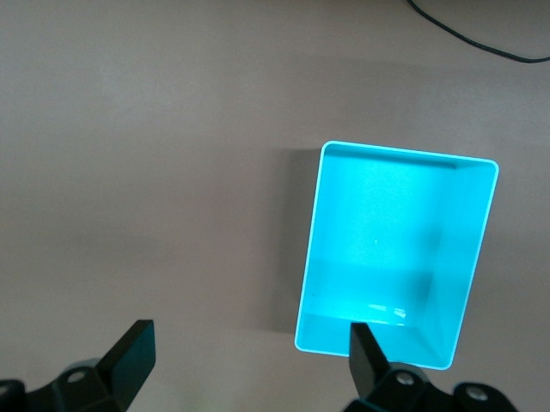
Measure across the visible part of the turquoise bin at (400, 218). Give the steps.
True size ≈ 24.0 cm
Edges: (310, 243), (476, 266)
Apparent size = √((476 - 310)² + (266 - 243)²) = 168 px
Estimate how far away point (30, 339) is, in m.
0.62
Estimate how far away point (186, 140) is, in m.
0.54
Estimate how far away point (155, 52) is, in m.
0.52
